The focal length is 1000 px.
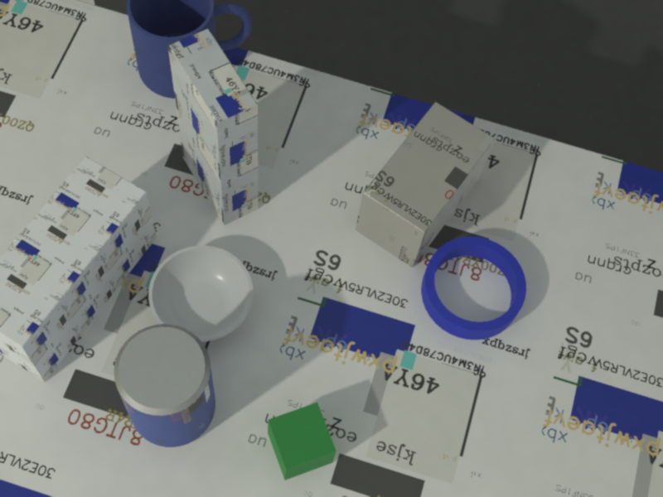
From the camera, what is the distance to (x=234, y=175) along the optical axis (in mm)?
872

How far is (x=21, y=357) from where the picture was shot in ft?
2.730

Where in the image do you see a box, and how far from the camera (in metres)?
[216,125], 0.785 metres

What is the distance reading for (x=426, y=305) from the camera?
918mm

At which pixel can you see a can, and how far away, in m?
(166, 384), 0.765 m

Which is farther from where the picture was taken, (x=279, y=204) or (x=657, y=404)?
(x=279, y=204)

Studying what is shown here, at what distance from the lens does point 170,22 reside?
1.015m

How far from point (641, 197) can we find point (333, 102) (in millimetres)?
321

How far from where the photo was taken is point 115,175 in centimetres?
85.8

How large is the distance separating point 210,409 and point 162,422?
0.065 metres

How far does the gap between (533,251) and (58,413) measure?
460 mm

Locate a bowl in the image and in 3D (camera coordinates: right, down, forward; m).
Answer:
[201, 291], at (-0.118, 0.040, 0.913)

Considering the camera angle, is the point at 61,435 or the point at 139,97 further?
the point at 139,97

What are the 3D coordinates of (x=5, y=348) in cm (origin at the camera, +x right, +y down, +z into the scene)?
(-27.3, 8.4, 83.9)

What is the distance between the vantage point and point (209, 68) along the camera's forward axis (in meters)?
0.802

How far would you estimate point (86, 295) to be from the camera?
0.854 meters

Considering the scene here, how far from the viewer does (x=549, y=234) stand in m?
0.966

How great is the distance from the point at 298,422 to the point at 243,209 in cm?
21.9

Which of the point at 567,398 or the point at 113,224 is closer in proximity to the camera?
the point at 113,224

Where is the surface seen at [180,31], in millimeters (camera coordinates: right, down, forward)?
(-155, -224, 1028)
